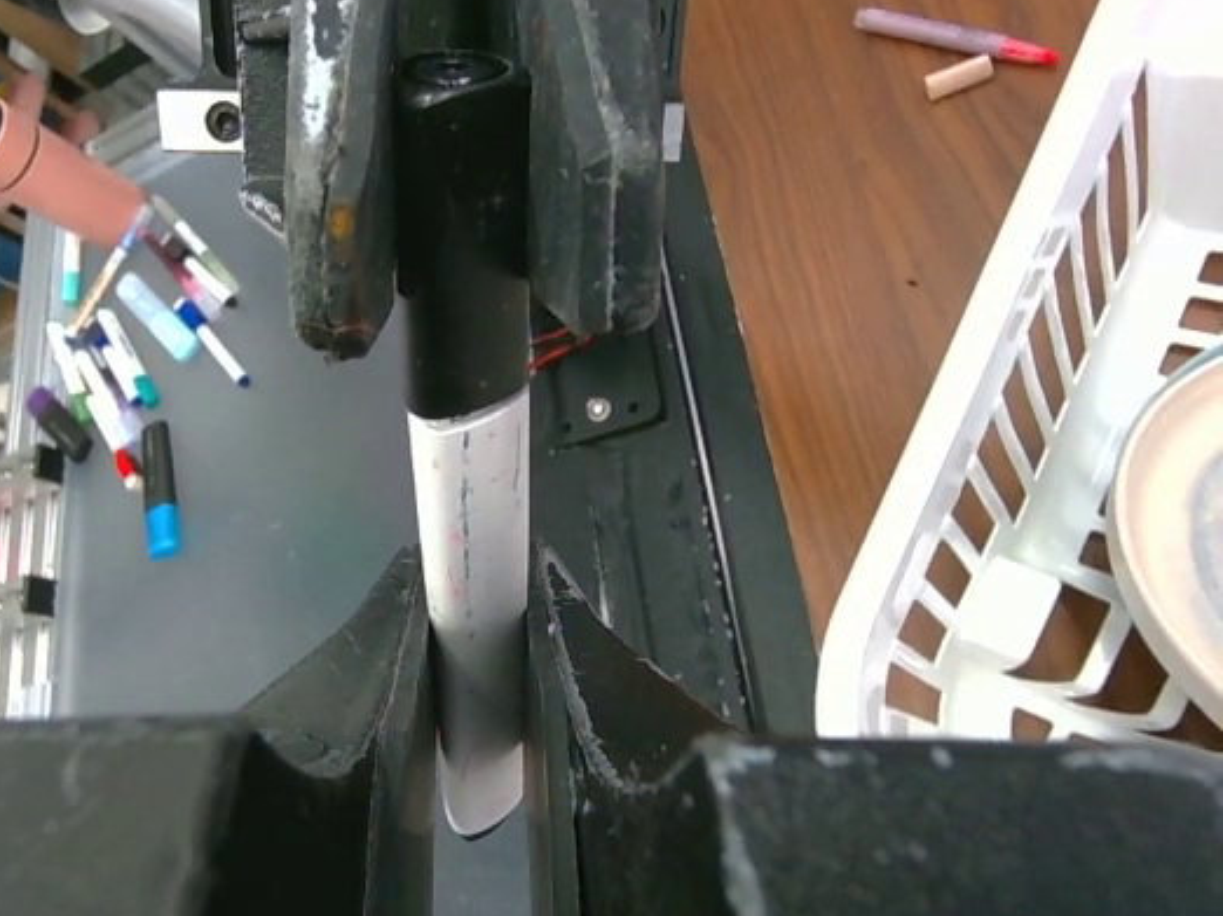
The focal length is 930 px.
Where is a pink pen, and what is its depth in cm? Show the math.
Pixel: (882, 22)
Endpoints: (857, 17), (1056, 58)
Size in the image = sqrt((1056 - 857)^2 + (58 - 17)^2) = 203 px
Physical size: about 10.2 cm
Depth = focal length * physical size / size in the image = 930 * 10.2 / 203 = 46.7 cm
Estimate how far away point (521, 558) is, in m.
0.110
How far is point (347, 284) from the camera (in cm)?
6.5
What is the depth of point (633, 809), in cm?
4.5
